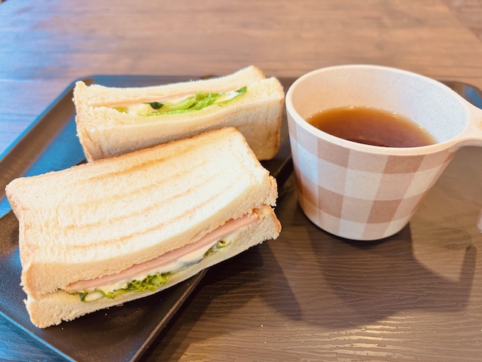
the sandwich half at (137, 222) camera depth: 277 mm.
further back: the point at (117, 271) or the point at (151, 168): The point at (151, 168).
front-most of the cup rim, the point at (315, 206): The cup rim.
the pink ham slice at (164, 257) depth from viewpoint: 271 mm.
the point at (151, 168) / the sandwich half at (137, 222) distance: 40 mm.
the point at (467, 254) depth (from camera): 295 mm.
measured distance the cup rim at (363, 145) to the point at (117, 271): 127 mm.
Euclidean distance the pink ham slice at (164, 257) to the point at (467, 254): 155 mm.
